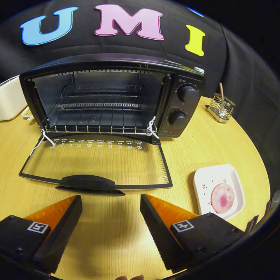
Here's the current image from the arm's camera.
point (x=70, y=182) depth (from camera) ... 17 cm.
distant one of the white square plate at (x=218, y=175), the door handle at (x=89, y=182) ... The white square plate.
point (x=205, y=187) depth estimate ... 23 cm.
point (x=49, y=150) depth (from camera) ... 23 cm.
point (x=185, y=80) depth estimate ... 19 cm.
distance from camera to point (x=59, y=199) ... 17 cm.
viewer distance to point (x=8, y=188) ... 14 cm.
